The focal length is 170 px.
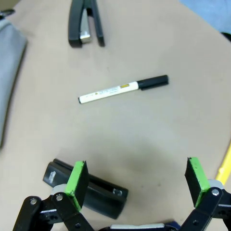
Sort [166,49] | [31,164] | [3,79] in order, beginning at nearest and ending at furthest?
[3,79]
[31,164]
[166,49]

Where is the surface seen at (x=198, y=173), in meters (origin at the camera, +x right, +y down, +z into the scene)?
(0.055, 0.039, 0.104)

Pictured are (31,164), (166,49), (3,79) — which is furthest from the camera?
(166,49)

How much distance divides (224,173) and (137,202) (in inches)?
6.16

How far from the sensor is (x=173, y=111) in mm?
258

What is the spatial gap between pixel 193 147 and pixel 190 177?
0.153m

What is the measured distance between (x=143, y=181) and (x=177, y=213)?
0.277ft

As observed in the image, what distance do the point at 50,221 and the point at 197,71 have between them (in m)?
0.289

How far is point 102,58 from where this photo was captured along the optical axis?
26.2cm

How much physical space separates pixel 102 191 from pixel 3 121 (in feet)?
0.590

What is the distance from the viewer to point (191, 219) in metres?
0.068

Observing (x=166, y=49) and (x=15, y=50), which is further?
(x=166, y=49)

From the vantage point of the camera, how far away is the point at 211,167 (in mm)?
251

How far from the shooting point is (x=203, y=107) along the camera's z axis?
0.261 metres

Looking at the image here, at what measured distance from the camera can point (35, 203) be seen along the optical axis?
3.39 inches

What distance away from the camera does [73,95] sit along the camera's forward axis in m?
0.254

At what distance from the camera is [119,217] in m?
0.238

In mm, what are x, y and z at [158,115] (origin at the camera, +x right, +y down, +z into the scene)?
(64, 0, 256)

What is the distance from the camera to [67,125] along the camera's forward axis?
0.819 ft

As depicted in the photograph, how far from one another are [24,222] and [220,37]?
38.8 cm

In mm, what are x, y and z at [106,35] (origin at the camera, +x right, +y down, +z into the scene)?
(-16, -131, 267)

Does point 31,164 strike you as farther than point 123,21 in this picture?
No

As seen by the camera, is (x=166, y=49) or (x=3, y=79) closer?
(x=3, y=79)
